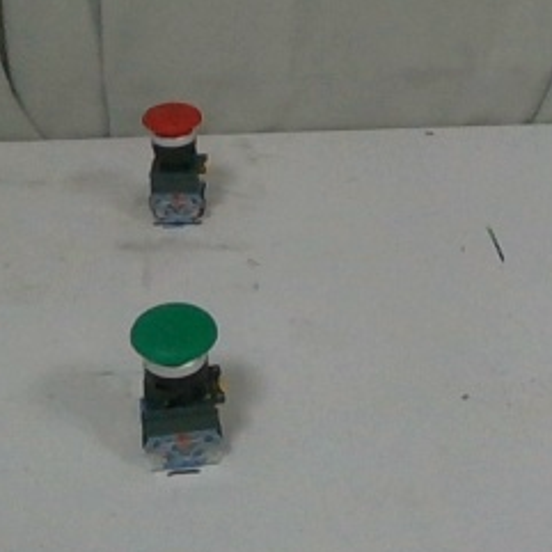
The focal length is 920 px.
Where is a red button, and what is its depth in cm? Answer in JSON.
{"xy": [170, 122], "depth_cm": 57.7}
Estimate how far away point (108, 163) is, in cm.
67.9
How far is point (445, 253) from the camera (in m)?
0.57
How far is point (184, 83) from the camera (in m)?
0.68
